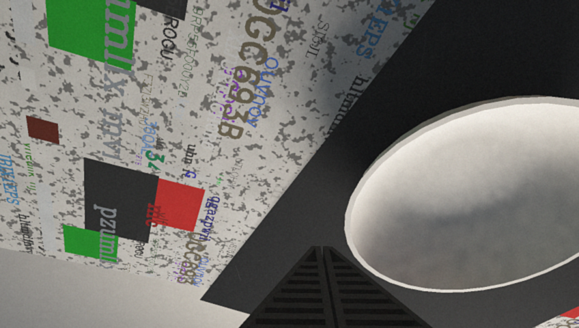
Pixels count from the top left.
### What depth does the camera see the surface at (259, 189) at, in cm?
22.6 cm

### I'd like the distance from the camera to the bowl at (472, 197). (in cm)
22.1 cm

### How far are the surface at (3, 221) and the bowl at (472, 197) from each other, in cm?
30.5 cm

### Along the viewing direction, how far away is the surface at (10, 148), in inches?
8.2 in

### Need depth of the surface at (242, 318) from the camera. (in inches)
88.9 in

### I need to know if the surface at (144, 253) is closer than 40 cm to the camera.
yes

